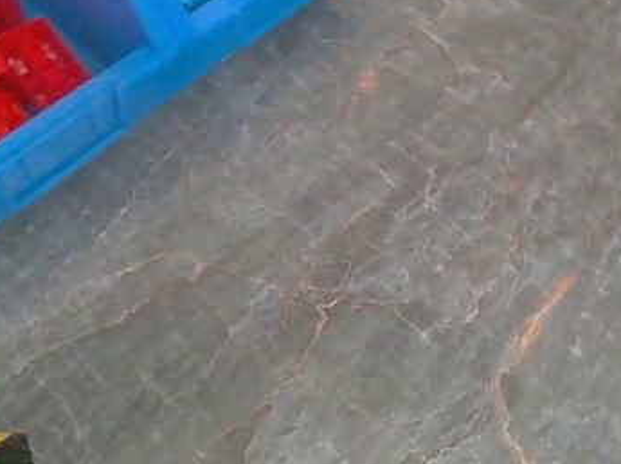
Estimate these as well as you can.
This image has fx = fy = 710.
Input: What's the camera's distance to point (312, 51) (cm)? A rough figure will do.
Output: Approximately 44 cm.
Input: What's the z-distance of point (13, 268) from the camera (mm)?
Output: Approximately 366 mm.
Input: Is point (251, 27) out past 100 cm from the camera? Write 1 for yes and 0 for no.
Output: 0
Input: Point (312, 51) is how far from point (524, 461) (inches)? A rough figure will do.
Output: Approximately 11 in.
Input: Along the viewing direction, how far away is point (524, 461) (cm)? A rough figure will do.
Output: Approximately 33 cm.
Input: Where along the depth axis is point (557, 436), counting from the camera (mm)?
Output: Approximately 334 mm.
